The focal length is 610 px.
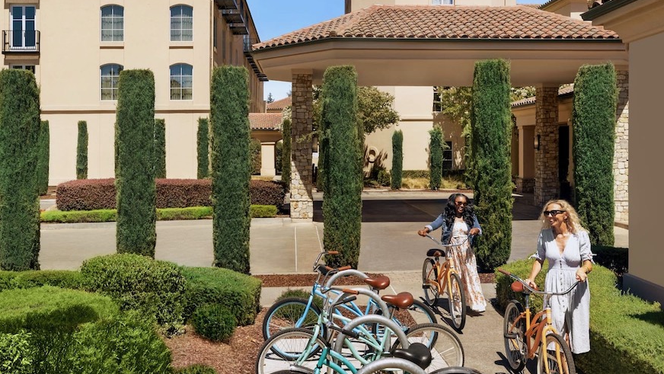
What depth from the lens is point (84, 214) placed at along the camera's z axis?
2313 cm

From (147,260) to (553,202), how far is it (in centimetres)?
529

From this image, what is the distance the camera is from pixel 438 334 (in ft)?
21.6

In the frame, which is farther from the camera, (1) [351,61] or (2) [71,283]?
(1) [351,61]

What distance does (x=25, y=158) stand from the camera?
10.8 meters

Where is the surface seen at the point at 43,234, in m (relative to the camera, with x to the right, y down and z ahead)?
(-9.72, 1.59, 20.28)

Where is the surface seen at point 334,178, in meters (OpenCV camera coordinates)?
(0.05, -0.17, 12.82)

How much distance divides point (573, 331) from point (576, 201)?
7513mm

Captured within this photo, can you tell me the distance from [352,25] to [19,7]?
22.3 metres

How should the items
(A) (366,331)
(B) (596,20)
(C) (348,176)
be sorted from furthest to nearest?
(C) (348,176)
(B) (596,20)
(A) (366,331)

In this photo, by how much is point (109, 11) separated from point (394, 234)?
22.4m

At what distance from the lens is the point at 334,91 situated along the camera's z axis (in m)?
12.9

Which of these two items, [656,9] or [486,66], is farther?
[486,66]

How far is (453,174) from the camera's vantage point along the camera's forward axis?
39.7 m

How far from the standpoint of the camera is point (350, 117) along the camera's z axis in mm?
12897

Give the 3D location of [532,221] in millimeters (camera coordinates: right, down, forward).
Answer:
(6989, 1201, 21439)

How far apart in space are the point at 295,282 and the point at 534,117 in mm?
23967

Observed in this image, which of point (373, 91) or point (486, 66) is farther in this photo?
point (373, 91)

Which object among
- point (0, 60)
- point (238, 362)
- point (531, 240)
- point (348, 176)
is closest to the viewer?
point (238, 362)

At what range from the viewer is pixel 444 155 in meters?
40.1

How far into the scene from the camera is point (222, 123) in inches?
440

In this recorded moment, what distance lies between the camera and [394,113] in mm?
38432

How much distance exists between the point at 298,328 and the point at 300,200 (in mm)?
16252
